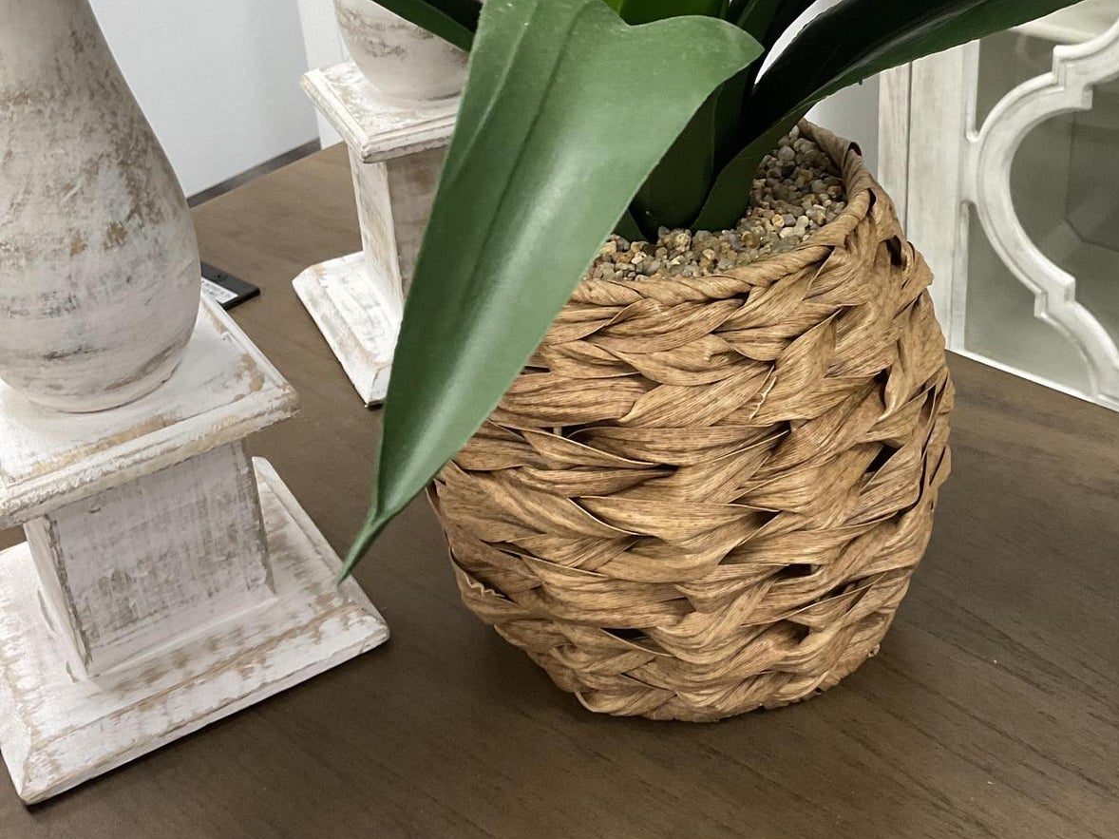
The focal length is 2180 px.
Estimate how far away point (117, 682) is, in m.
0.875
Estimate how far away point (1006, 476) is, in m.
0.970
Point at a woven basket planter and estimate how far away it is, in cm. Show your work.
Position in the image: (716, 474)
Opposite edges: (523, 650), (924, 276)
Span in pixels = √((924 − 523)² + (650 − 276)²) = 548 px
True span ≈ 19.3 cm
Distance = focal length × true span ÷ span in pixels = 2180 × 19.3 ÷ 548 = 76.8 cm
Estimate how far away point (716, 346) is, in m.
0.739
